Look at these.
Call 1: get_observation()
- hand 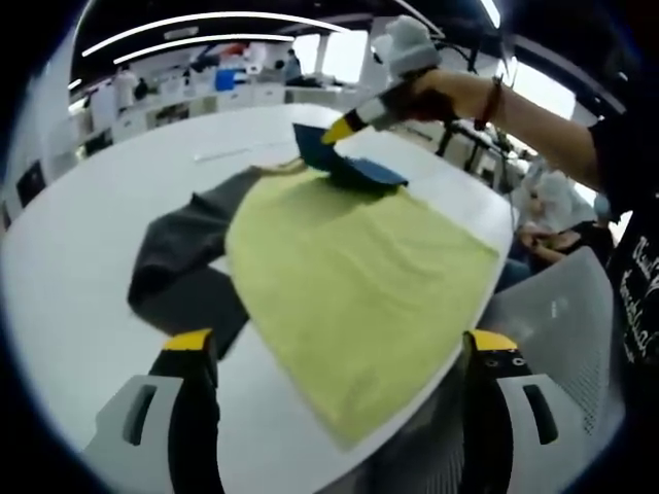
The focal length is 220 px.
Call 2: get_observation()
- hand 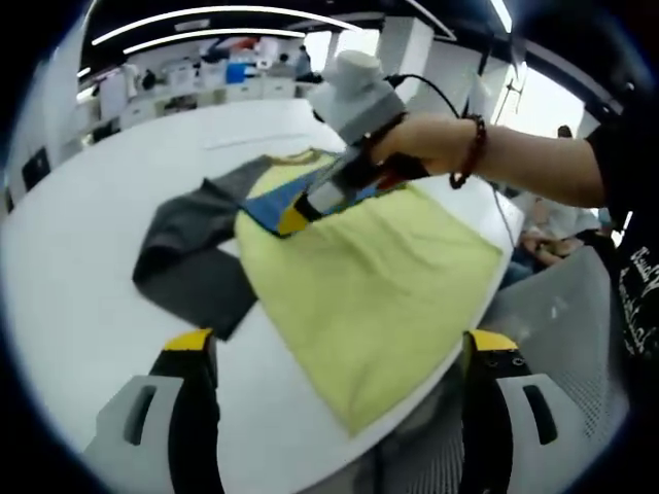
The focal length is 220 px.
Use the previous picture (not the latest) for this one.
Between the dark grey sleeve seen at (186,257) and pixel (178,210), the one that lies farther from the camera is pixel (178,210).
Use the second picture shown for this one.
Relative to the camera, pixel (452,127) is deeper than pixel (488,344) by 67 mm.
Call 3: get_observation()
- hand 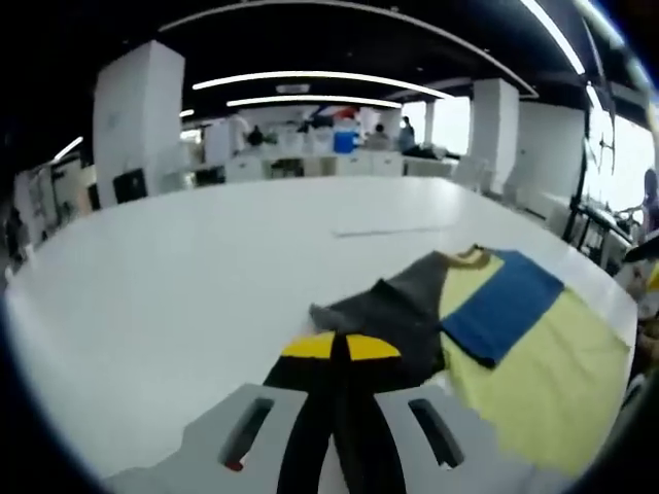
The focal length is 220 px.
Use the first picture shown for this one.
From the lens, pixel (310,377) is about 154 mm away.
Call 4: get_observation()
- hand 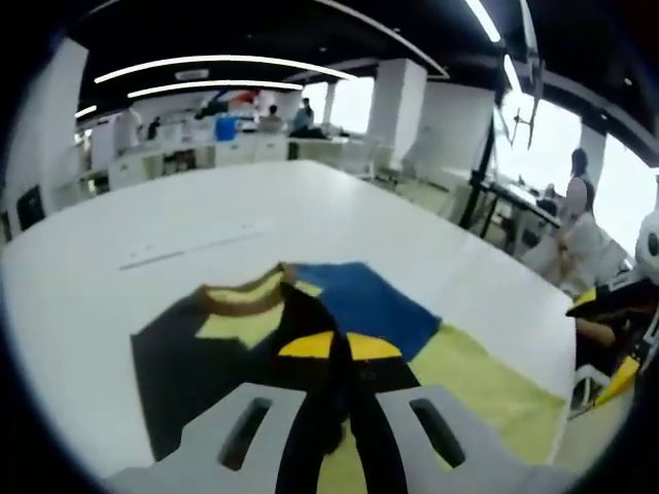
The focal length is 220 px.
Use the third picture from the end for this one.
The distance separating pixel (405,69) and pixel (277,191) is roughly 4538 mm.
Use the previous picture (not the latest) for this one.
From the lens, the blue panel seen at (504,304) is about 231 mm away.
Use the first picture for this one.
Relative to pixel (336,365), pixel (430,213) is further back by 209 mm.
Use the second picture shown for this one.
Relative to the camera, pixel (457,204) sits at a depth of 417 mm.
